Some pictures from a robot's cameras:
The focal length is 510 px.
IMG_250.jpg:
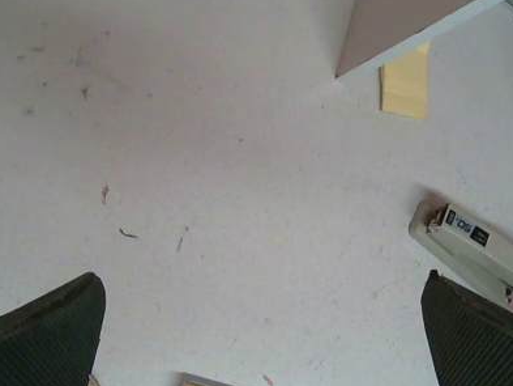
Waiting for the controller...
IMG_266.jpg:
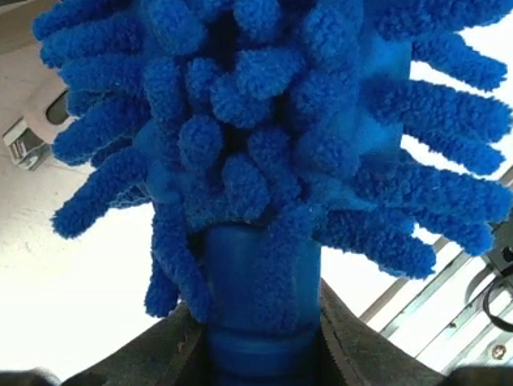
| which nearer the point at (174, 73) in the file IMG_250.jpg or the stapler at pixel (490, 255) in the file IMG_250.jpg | point at (174, 73) in the file IMG_250.jpg |
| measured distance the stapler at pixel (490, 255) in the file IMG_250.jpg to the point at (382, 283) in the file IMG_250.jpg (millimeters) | 88 |
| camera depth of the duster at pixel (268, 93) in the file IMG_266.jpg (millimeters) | 85 |
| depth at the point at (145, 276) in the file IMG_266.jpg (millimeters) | 266 |
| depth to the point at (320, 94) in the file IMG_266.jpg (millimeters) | 85 |
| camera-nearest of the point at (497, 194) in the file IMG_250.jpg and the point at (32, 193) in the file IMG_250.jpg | point at (32, 193) in the file IMG_250.jpg |
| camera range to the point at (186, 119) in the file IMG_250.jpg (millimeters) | 346 |
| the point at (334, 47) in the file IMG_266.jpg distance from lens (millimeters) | 83 |
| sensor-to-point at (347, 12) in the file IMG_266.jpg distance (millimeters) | 85 |
